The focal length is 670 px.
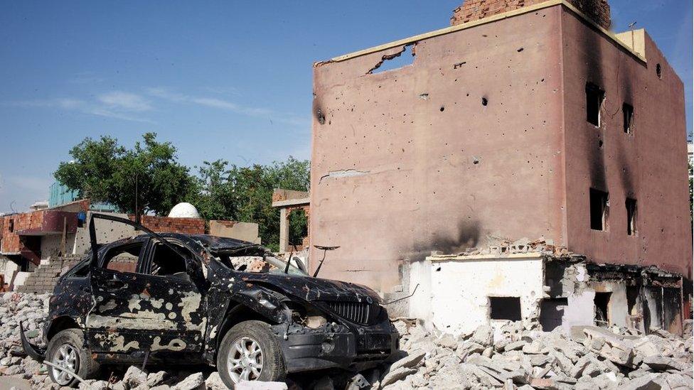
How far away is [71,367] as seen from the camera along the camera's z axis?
8.83 metres

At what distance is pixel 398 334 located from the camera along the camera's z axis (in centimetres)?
892

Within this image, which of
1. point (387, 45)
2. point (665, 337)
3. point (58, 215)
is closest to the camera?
point (665, 337)

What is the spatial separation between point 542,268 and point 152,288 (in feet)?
27.2

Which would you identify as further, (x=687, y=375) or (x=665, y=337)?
(x=665, y=337)

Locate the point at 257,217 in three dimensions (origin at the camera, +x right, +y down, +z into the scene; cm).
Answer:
(-591, 146, 4441)

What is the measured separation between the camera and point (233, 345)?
773 cm

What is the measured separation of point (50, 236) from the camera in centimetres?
3097

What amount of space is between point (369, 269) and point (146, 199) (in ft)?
106

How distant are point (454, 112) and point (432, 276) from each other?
3969mm

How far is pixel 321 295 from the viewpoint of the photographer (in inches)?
310

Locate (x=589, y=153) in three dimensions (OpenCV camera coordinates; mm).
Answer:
(5547, -942, 15312)

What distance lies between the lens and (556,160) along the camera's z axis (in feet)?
47.2

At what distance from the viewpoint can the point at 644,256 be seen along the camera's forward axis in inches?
674

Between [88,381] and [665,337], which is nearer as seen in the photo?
[88,381]

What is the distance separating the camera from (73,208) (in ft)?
103

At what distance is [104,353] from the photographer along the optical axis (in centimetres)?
844

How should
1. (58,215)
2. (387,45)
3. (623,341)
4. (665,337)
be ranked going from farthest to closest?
(58,215) → (387,45) → (665,337) → (623,341)

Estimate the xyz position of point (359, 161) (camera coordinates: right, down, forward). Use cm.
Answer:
(33, -88, 1762)

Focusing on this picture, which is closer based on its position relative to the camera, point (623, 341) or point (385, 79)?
point (623, 341)

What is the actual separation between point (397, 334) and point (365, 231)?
8.59 meters

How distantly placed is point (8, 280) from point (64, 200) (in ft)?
89.1

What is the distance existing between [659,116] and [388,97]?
25.5 ft
